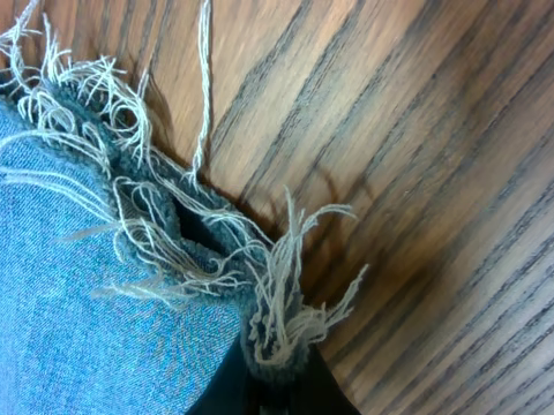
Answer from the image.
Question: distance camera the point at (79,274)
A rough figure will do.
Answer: The point at (79,274) sits about 11 cm away.

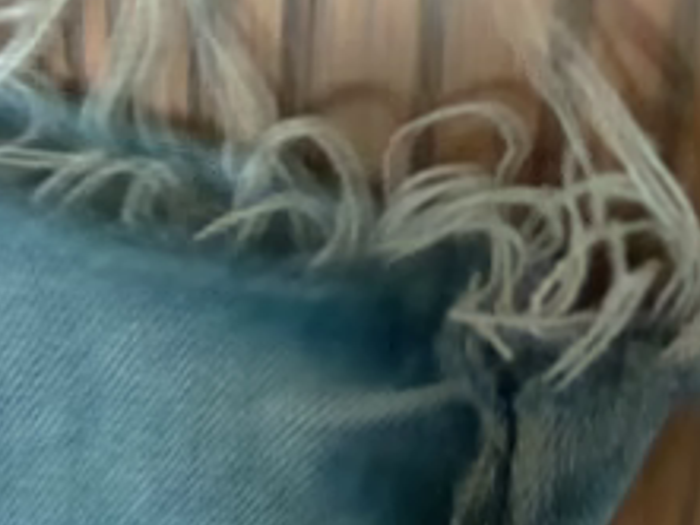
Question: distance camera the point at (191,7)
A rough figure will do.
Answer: The point at (191,7) sits about 8 cm away.

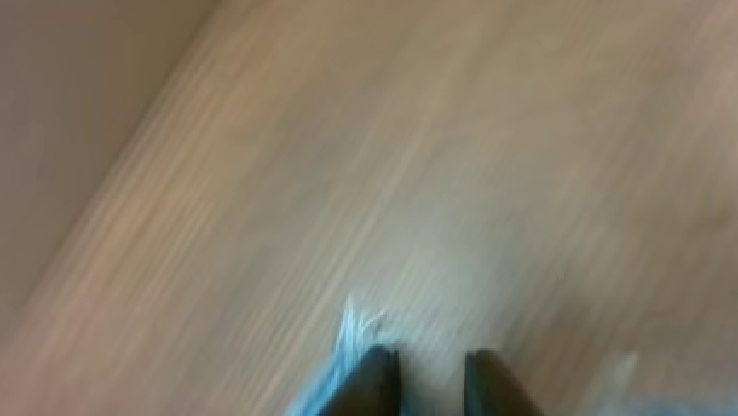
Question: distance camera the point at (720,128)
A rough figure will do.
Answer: The point at (720,128) sits about 25 cm away.

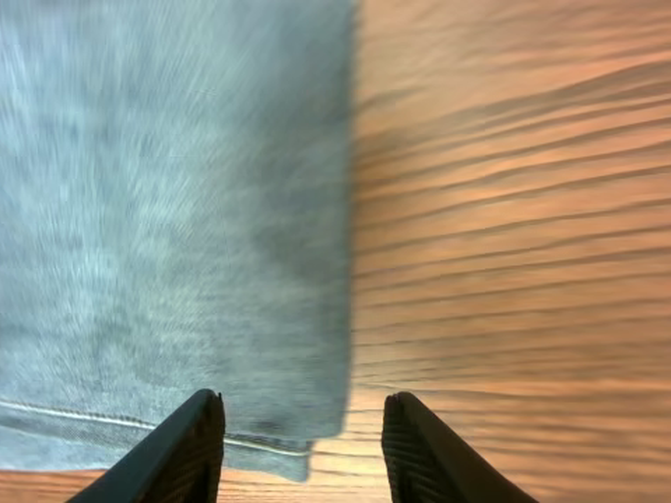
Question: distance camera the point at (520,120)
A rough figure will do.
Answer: The point at (520,120) sits about 17 cm away.

